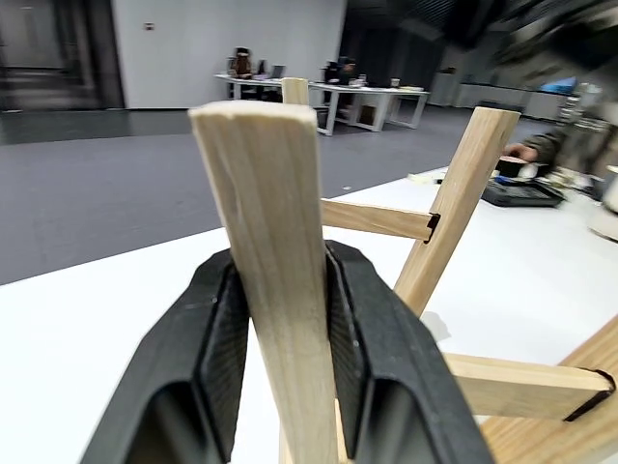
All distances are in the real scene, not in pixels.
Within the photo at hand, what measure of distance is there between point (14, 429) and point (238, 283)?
0.283 meters

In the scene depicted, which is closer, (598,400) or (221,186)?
(221,186)

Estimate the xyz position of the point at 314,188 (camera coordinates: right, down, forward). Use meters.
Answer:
(0.002, -0.012, 0.066)

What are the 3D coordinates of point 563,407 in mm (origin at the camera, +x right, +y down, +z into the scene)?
(120, 76, 135)

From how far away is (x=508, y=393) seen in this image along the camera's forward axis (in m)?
0.131

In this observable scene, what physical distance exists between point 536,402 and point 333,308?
0.416 feet

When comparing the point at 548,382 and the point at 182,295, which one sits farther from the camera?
the point at 548,382

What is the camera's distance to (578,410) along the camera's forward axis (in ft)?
0.447

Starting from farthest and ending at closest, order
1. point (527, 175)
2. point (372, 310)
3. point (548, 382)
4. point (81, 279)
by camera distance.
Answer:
point (527, 175) → point (81, 279) → point (548, 382) → point (372, 310)

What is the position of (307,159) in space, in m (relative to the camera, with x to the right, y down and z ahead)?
(0.000, -0.018, 0.063)

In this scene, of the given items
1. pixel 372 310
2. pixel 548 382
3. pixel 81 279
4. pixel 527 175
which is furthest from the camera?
pixel 527 175

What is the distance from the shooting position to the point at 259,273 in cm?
7.4

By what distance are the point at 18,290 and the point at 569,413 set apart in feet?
1.681

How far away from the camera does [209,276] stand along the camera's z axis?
73 millimetres

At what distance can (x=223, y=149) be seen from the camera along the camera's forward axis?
2.39 inches

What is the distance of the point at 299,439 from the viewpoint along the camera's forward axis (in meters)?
0.110

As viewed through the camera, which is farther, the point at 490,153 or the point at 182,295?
the point at 490,153

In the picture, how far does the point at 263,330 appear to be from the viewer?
0.085 metres

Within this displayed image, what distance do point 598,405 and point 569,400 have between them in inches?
0.62

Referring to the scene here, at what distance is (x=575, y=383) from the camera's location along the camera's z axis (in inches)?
5.15

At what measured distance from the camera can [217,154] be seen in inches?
2.41
